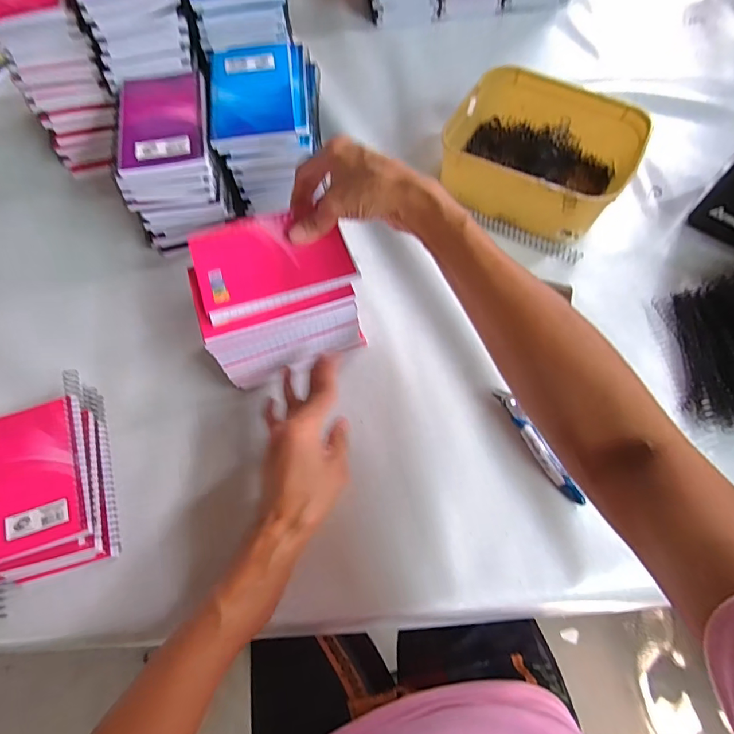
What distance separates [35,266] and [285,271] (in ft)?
1.098

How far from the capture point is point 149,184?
456 millimetres

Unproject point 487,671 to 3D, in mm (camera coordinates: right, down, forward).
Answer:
(126, 321, 451)

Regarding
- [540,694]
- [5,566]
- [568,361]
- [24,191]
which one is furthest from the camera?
[24,191]

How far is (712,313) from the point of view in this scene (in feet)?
1.563

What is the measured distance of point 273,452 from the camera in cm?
32.7

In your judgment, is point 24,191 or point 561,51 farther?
point 561,51

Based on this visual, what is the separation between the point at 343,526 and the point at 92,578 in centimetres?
21.7

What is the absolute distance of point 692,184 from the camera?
0.604 metres

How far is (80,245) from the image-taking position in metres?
0.531

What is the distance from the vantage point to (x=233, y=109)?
1.560 ft

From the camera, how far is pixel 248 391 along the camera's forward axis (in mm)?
440

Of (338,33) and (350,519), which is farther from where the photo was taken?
(338,33)

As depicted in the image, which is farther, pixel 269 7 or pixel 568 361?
pixel 269 7

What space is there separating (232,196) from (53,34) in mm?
229

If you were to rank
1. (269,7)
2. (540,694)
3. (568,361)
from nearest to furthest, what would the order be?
(568,361)
(540,694)
(269,7)

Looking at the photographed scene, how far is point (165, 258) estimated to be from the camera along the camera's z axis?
0.523 meters

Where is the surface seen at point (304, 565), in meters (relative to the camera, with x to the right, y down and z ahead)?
(-0.055, 0.175, 0.378)

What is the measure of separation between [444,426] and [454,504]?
2.95 inches

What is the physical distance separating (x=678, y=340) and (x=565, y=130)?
28.8cm

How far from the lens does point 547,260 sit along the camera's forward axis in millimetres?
532

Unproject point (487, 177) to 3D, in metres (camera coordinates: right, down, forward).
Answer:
(0.127, -0.199, 0.521)

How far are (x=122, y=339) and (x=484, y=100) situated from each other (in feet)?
1.707
